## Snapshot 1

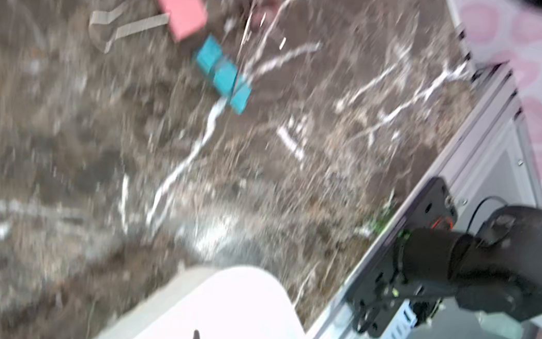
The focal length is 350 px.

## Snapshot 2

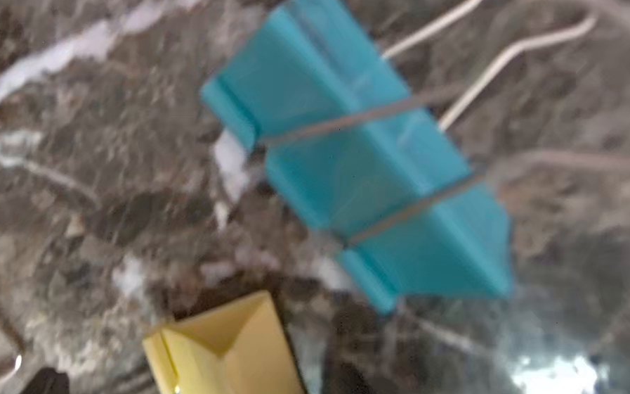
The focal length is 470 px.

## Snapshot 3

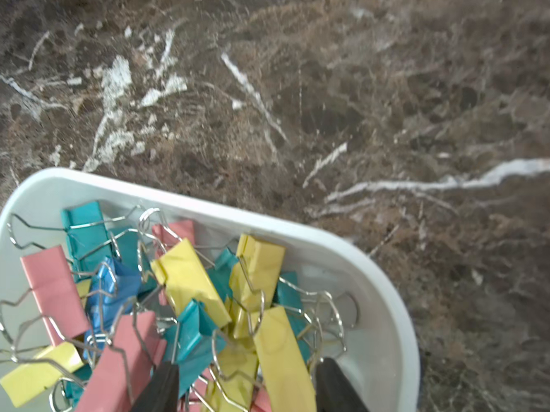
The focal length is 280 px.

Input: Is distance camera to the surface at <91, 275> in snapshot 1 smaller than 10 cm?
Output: no
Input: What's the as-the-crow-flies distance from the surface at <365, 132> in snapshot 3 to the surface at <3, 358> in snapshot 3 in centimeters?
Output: 27.8
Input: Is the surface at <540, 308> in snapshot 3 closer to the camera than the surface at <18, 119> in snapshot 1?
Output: yes
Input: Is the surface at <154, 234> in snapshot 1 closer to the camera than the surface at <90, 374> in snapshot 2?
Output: no
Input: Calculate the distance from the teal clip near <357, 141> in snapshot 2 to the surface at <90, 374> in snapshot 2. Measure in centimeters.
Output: 8.3
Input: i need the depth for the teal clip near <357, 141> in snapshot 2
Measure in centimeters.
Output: 7.5
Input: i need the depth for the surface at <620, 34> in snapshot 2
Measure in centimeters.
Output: 9.2
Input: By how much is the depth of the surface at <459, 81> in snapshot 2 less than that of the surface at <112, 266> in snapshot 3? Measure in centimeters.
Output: 6.6
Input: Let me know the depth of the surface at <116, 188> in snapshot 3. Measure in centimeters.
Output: 14.4
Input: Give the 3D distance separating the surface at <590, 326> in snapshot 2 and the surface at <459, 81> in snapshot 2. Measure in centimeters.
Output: 4.9
